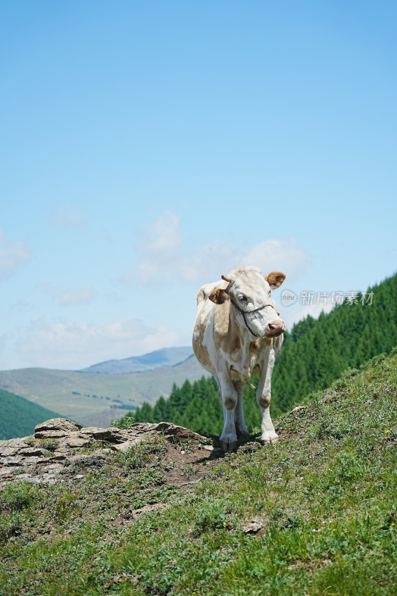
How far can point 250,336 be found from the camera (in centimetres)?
1446

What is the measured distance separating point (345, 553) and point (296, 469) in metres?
3.49

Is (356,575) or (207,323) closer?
(356,575)

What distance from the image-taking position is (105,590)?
9.07 m

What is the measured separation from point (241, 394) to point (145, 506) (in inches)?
207

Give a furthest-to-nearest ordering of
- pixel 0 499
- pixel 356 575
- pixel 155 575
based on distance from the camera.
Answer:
pixel 0 499
pixel 155 575
pixel 356 575

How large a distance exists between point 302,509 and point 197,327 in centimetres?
879

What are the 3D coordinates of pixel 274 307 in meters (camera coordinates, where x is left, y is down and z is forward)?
(-1.67, 0.20, 14.01)

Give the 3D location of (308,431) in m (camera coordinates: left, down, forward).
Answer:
(-2.40, 2.91, 13.92)

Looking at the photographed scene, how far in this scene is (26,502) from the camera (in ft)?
44.9

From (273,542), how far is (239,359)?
674cm

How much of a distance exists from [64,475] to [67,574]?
520cm

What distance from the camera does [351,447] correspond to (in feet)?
38.5

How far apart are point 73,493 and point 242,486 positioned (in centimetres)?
443

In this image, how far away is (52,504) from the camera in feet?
43.9

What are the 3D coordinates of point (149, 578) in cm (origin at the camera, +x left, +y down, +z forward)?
(67, 385, 875)

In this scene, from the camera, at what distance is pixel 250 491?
10813 millimetres

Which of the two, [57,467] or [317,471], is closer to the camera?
[317,471]

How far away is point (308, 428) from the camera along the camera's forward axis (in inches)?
569

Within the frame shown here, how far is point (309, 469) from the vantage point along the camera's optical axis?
11187mm

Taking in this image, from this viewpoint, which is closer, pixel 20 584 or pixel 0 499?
pixel 20 584

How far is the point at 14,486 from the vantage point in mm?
14504

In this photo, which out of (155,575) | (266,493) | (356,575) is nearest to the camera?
(356,575)
